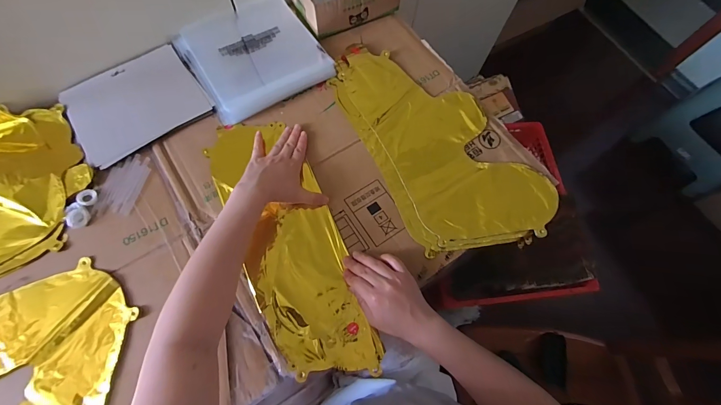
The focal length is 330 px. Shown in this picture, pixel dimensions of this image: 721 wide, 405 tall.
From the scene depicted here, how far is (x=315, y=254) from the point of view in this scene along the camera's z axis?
482mm

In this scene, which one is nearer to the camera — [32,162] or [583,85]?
[32,162]

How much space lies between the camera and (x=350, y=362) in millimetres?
434

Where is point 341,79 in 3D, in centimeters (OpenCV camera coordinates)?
(-3.4, -22.2, 58.7)

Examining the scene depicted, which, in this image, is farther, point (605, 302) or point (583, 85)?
point (605, 302)

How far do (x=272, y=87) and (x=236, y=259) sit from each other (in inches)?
12.50

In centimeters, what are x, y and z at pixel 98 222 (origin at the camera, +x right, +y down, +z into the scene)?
(-38.7, 3.0, 48.2)

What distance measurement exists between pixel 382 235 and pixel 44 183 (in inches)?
20.07

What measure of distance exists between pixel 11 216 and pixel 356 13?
2.093 feet

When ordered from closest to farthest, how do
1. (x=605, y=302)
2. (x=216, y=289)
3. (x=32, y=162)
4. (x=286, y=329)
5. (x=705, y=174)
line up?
(x=216, y=289)
(x=286, y=329)
(x=32, y=162)
(x=705, y=174)
(x=605, y=302)

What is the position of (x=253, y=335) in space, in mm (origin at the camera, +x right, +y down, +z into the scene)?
(-146, 182, 445)

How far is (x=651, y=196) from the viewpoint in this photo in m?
1.58

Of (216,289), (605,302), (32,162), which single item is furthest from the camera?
(605,302)

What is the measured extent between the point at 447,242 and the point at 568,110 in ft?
5.50

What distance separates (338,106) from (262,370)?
0.42 metres

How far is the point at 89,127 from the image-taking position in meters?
0.53

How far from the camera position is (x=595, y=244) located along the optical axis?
72.71 inches

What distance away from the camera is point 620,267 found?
1790mm

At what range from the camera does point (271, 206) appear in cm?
50.8

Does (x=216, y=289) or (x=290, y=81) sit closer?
(x=216, y=289)

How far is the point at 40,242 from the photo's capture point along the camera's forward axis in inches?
18.25

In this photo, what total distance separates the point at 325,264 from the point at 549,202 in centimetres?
36.7

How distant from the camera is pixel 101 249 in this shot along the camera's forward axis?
1.542 ft
